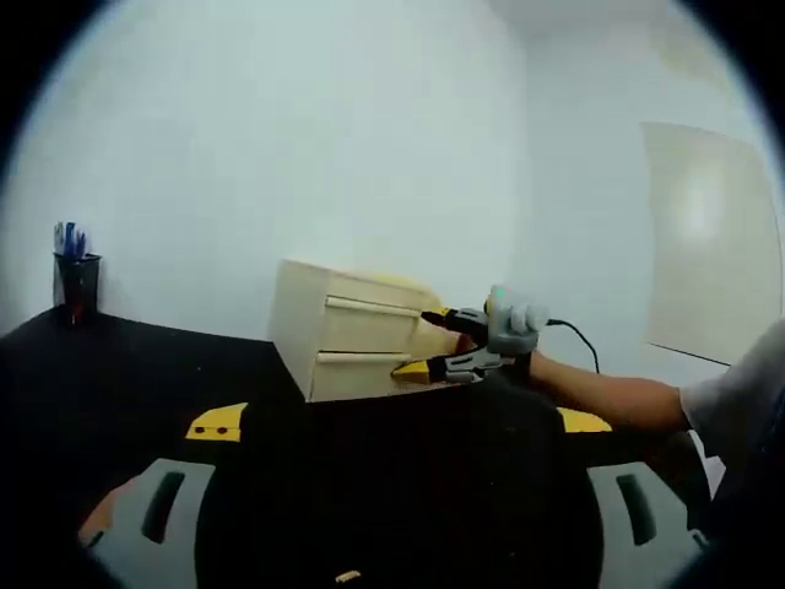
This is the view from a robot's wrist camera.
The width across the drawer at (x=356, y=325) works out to 6 cm.
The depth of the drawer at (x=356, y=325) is 28 cm.
